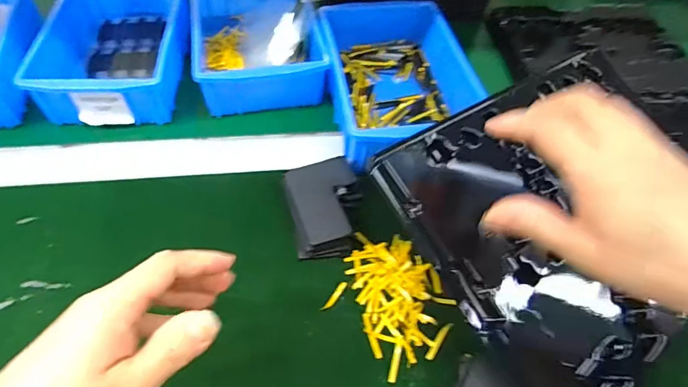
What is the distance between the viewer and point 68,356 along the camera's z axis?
0.188m

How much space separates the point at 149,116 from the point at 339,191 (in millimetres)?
218

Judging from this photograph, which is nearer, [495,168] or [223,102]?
[495,168]

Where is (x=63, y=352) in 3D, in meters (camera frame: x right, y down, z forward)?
(-0.128, 0.072, 0.189)

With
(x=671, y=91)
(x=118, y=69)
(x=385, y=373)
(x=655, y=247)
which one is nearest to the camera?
(x=655, y=247)

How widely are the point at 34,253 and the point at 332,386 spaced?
26.9cm

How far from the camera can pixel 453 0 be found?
0.554 m

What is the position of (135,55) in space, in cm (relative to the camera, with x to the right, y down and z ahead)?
(-24.8, -16.5, 48.8)

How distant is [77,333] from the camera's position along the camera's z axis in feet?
0.634

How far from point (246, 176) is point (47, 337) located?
0.254 m

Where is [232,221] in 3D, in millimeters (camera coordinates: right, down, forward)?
(-114, 29, 433)

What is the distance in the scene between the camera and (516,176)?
0.349 m

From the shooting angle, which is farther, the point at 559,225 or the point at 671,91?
the point at 671,91

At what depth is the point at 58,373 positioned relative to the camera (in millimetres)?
183

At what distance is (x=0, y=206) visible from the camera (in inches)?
14.43

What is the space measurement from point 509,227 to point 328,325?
0.159 m

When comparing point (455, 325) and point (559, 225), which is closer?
point (559, 225)

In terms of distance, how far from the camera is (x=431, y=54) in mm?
509

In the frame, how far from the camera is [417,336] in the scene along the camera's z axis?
0.336m

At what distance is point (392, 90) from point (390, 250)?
0.664ft

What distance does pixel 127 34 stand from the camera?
0.503 metres

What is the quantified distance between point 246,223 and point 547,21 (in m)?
0.471

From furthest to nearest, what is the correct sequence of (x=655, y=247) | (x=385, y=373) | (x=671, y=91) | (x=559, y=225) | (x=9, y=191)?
(x=671, y=91)
(x=9, y=191)
(x=385, y=373)
(x=559, y=225)
(x=655, y=247)
